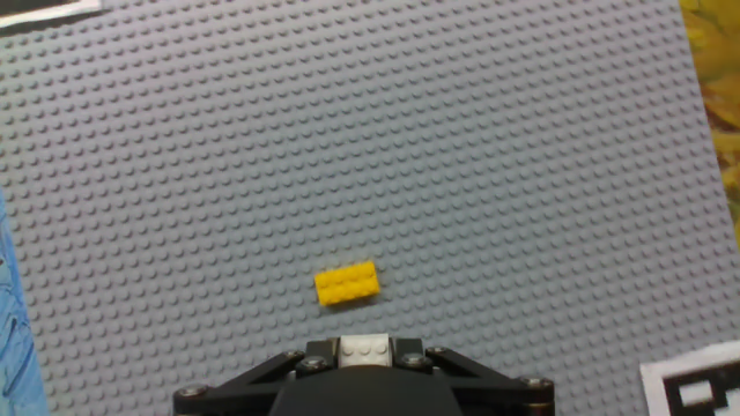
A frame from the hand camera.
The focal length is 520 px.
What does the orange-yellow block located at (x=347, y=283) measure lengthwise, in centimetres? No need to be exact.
About 3 cm.
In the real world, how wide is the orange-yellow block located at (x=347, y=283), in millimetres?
About 18 mm.
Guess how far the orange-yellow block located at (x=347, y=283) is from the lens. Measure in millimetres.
About 275 mm.
